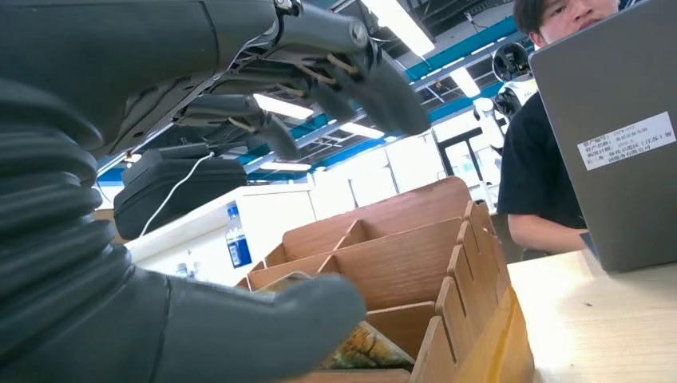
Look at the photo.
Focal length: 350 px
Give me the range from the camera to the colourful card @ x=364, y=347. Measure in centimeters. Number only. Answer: 13.5
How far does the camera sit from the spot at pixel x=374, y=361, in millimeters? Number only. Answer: 134
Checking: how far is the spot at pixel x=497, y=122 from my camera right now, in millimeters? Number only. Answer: 1793
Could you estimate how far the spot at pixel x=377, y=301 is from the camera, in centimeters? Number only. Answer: 23.6
